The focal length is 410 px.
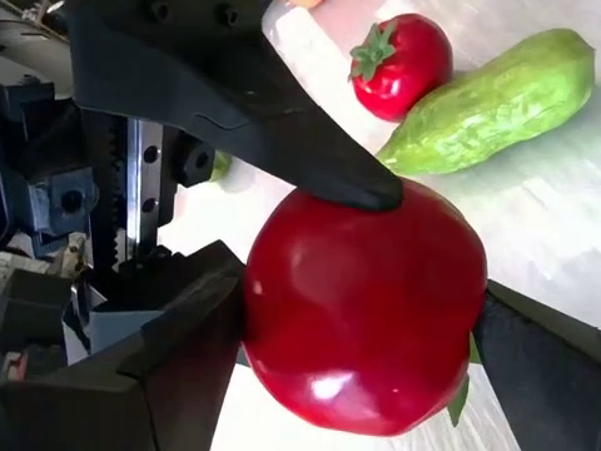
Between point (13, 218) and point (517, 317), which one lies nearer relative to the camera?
point (517, 317)

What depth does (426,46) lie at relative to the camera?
0.793ft

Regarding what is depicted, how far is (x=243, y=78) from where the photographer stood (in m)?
0.108

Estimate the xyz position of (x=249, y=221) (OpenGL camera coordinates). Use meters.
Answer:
(-0.052, 0.004, -0.424)

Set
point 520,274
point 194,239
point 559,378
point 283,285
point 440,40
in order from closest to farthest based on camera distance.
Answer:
point 559,378 < point 283,285 < point 520,274 < point 440,40 < point 194,239

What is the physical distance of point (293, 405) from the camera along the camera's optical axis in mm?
92

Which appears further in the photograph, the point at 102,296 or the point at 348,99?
the point at 348,99

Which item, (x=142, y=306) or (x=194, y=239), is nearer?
(x=142, y=306)

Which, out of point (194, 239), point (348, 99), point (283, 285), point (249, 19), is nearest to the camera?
point (283, 285)

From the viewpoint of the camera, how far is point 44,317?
120.60 inches

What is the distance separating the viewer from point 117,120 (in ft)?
0.413

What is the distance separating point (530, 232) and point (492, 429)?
0.337 feet

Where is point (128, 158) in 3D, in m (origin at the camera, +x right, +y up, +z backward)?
(-0.054, 0.021, -0.131)

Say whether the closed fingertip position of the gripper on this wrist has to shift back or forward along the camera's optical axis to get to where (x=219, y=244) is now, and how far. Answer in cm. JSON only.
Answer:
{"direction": "forward", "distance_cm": 6.0}

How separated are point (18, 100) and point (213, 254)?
0.080 m

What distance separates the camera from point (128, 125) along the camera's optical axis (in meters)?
0.125

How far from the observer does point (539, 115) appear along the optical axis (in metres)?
0.198

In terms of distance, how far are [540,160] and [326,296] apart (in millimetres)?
191

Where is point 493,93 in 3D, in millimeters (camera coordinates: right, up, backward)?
(99, 68, -203)

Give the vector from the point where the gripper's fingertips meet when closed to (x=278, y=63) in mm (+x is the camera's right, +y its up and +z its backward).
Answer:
(-22, 66, -8)

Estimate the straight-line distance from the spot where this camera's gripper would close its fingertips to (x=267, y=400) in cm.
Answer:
24.5

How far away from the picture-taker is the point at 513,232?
0.712ft

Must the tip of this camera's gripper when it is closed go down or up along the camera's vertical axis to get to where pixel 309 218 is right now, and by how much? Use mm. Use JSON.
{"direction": "up", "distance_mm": 21}

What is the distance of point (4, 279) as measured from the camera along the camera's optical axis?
3.513 m

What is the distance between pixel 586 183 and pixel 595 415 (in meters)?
0.177

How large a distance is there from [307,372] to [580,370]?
0.051 m
